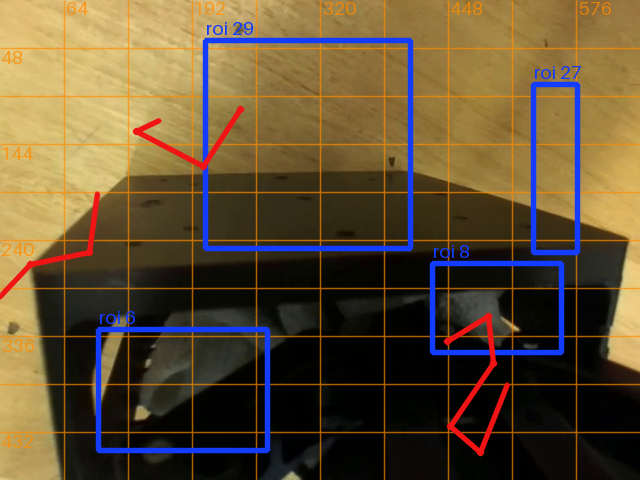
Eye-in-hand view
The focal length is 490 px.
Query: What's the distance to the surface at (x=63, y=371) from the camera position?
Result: About 9.3 centimeters
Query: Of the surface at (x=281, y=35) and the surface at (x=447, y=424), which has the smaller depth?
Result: The surface at (x=447, y=424)
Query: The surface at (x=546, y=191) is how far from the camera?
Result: About 26.7 centimeters
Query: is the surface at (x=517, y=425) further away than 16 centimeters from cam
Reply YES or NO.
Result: NO
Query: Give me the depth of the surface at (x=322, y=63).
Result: About 22.3 centimeters
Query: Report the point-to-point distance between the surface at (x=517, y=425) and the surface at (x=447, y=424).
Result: About 1.5 centimeters
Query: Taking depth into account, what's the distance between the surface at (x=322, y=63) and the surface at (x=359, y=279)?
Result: About 15.1 centimeters
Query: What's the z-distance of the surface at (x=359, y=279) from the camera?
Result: About 10.1 centimeters
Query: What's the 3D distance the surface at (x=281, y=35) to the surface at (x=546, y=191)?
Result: About 16.1 centimeters
